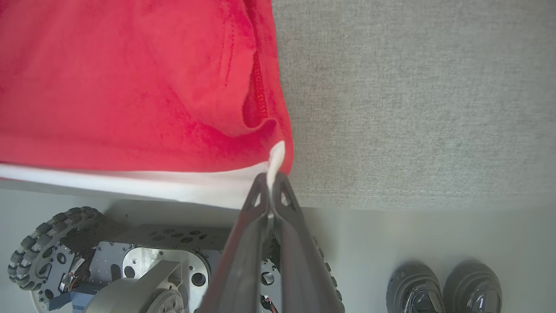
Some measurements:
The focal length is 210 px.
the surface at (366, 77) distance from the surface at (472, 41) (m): 0.08
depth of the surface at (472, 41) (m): 0.14
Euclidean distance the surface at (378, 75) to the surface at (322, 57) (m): 0.04
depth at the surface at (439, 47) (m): 0.14
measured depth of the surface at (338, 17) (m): 0.14
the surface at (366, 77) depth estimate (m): 0.14
